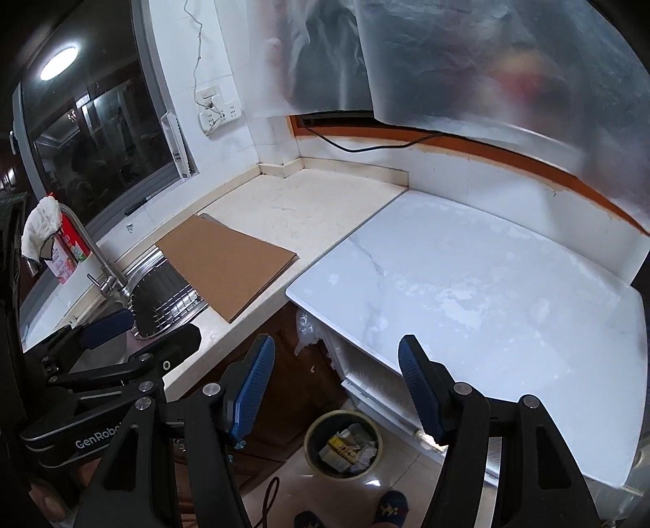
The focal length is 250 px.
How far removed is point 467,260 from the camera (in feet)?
1.63

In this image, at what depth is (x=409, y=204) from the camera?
2.192ft

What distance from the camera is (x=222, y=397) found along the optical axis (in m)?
0.07

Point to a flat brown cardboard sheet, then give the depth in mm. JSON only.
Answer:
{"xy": [228, 264], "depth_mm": 600}

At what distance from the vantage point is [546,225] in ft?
1.46

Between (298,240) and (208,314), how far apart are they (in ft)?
0.94

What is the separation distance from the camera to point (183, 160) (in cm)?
80.4

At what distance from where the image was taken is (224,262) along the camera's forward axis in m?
0.61

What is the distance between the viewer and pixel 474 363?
338 mm

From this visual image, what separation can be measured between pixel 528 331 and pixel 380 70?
58.9 centimetres

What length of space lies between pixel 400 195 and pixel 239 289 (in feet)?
1.68

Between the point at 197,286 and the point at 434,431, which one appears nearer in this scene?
the point at 434,431

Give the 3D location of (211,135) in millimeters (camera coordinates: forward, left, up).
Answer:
(831, 492, 535)

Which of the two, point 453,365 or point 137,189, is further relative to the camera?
point 137,189

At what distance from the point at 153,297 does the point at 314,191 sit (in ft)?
1.99

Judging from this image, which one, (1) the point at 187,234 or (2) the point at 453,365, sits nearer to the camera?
(2) the point at 453,365

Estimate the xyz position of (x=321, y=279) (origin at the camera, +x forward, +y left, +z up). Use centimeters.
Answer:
(52.4, 2.2, -2.7)

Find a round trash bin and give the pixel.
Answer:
(343, 445)

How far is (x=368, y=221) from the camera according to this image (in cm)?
64.3
